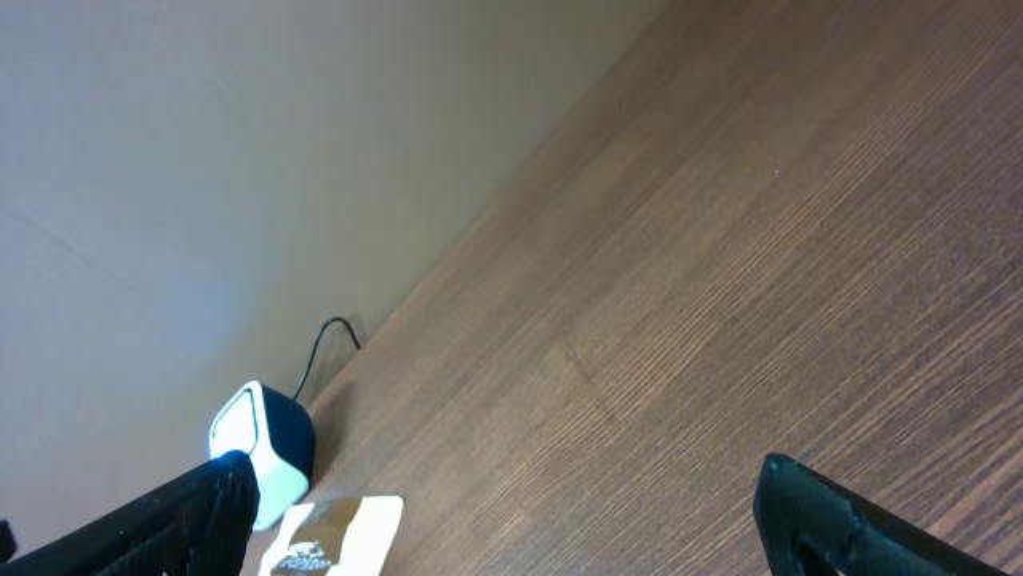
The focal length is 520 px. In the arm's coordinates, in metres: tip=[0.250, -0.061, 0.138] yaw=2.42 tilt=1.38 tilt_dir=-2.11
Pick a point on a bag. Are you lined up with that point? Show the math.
Bag: at (328, 536)
Spot straight below the gripper: below the picture
Offset right in the picture ≈ -0.342 m
Offset up in the picture ≈ 0.142 m
Picture right, in the arm's axes = (cos(yaw), sin(yaw)) = (cos(2.42), sin(2.42)) = (-0.751, 0.661)
Picture up, in the arm's axes = (-sin(yaw), cos(yaw)) = (-0.661, -0.751)
Move = offset right × picture right + offset up × picture up = -0.342 × (-0.751, 0.661) + 0.142 × (-0.661, -0.751) = (0.163, -0.333) m
Goal = tip + move = (0.250, -0.061) + (0.163, -0.333) = (0.413, -0.394) m
Distance to move = √(0.163² + (-0.333)²) = 0.371 m
Lined up (within 0.02 m)? 0.371 ≥ 0.02, so no
